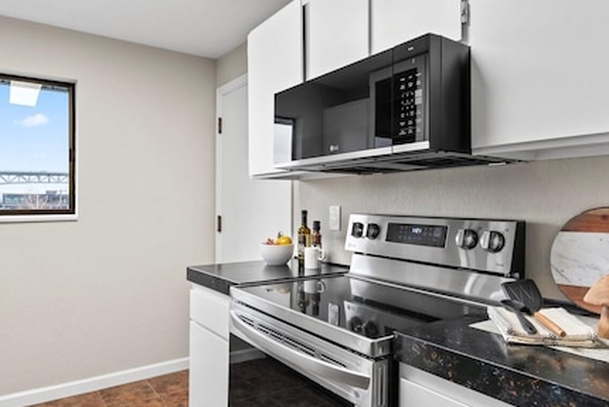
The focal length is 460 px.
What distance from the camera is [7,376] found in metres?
2.76

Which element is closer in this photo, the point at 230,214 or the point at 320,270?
the point at 320,270

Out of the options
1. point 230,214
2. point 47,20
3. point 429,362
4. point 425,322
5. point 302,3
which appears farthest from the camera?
point 230,214

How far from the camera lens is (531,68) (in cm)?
115

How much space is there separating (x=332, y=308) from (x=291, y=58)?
113 centimetres

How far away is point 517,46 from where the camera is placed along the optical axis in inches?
46.4

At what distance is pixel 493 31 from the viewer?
1.23m

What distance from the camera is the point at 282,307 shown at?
1.45 meters

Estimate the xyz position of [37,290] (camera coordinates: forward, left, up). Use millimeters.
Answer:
(2861, 1668, -540)

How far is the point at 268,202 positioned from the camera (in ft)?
9.64

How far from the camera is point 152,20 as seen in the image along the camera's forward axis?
2.80 meters

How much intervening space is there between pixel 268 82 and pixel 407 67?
98 centimetres

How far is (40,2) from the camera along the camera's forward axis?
254 cm

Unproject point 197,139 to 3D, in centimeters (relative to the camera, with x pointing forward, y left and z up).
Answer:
(348, 81, 48)

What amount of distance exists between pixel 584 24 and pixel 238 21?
2.17 meters

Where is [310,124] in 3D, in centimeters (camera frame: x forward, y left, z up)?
(180, -2, 31)

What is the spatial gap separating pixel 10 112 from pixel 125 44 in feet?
2.79

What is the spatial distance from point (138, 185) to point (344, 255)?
5.62 feet

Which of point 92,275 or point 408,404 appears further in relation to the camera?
point 92,275

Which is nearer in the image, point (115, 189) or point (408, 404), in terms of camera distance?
point (408, 404)

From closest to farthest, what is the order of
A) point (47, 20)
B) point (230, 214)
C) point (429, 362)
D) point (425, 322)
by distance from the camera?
point (429, 362), point (425, 322), point (47, 20), point (230, 214)

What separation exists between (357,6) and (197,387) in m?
1.73

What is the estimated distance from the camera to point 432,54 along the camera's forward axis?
4.16 feet
